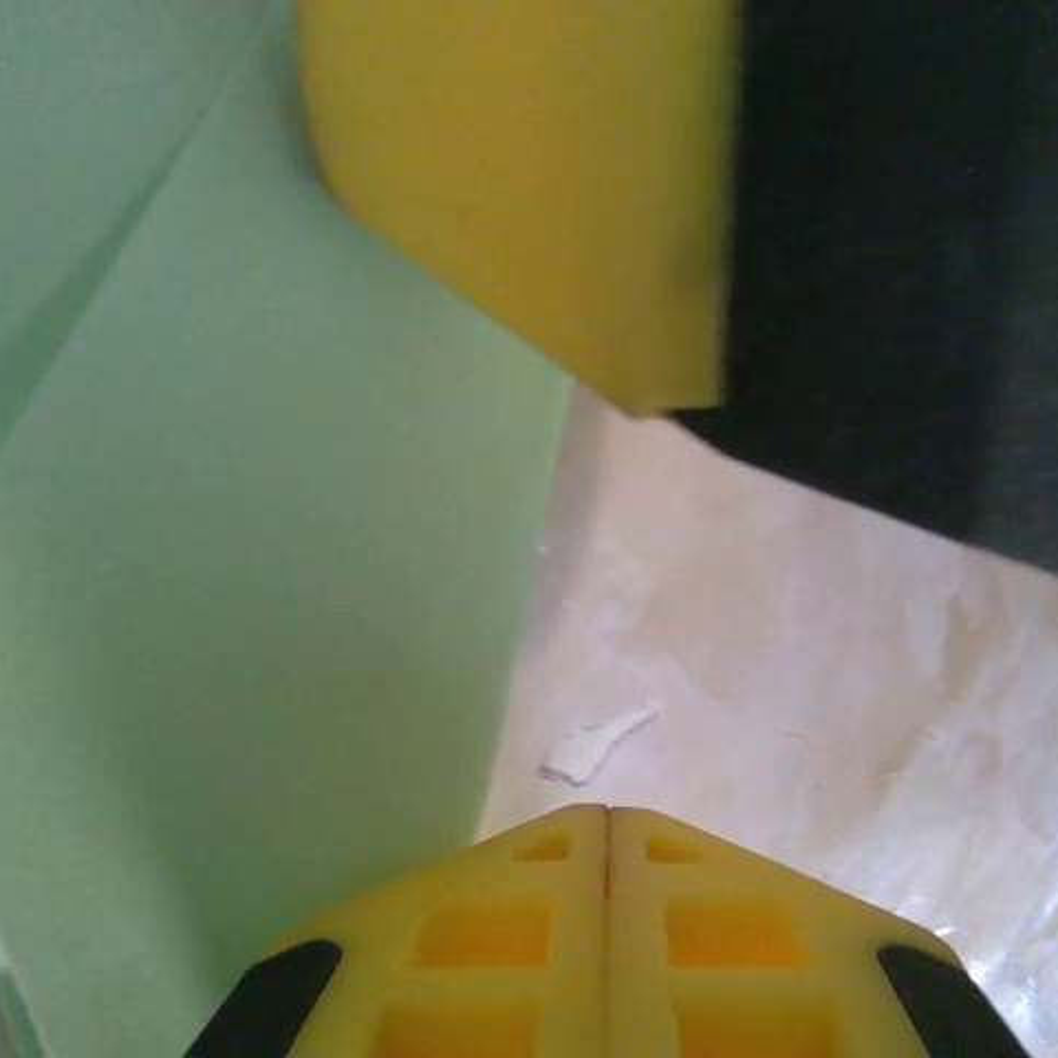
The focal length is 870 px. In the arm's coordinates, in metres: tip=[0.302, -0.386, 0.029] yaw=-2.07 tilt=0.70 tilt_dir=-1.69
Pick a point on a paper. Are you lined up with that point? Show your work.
Paper: pixel (241, 662)
Going straight down, the gripper lands at: (555, 814)
Error right in the picture ≈ -0.034 m
Error up in the picture ≈ 0.026 m
Picture right, in the arm's axes = (cos(yaw), sin(yaw)) = (cos(-2.07), sin(-2.07)) = (-0.479, -0.878)
Picture up, in the arm's axes = (-sin(yaw), cos(yaw)) = (0.878, -0.479)
Move = error right × picture right + error up × picture up = -0.034 × (-0.479, -0.878) + 0.026 × (0.878, -0.479) = (0.039, 0.017) m
Goal = tip + move = (0.302, -0.386) + (0.039, 0.017) = (0.341, -0.369) m
Distance to move = √(0.039² + 0.017²) = 0.043 m
Lined up (within 0.02 m)? 0.043 ≥ 0.02, so no
